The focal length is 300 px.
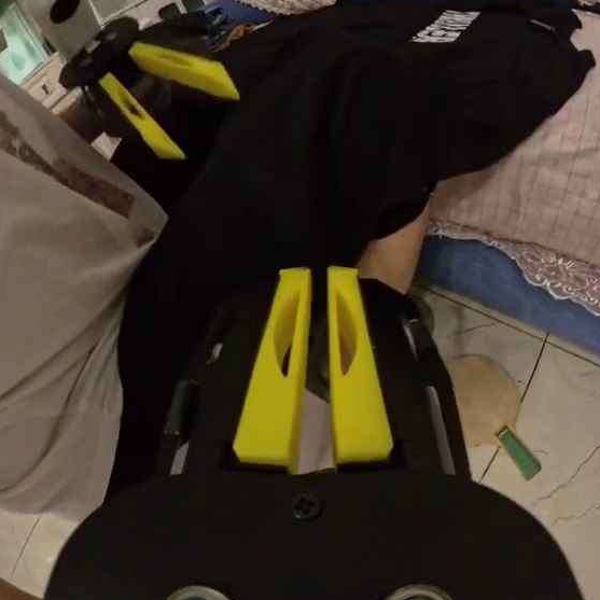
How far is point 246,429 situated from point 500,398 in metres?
0.779

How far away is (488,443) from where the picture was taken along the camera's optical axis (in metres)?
0.591

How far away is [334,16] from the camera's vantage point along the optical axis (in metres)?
0.612

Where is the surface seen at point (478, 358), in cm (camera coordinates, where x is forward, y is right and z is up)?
(69.1, 45.5, -15.7)

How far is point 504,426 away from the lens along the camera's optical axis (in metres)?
0.593

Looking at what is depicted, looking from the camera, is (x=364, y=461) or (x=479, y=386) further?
(x=479, y=386)

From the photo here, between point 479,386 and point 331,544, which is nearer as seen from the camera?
point 331,544

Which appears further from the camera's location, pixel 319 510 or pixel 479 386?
pixel 479 386

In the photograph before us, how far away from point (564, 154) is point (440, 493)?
35.5cm

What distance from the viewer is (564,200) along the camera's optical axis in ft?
0.817

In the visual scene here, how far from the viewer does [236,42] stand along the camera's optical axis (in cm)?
83.0

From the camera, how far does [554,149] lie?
224mm

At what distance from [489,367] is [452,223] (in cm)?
44.2

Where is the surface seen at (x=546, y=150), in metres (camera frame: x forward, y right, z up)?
(0.232, 0.263, 0.156)

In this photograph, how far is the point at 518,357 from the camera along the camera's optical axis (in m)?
0.649

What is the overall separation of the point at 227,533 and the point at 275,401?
0.111 feet

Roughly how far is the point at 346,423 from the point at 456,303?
2.729 feet

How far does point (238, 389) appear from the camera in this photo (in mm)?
76

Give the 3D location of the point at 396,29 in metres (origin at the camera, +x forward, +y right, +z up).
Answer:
(0.399, 0.170, 0.492)

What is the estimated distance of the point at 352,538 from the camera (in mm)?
43
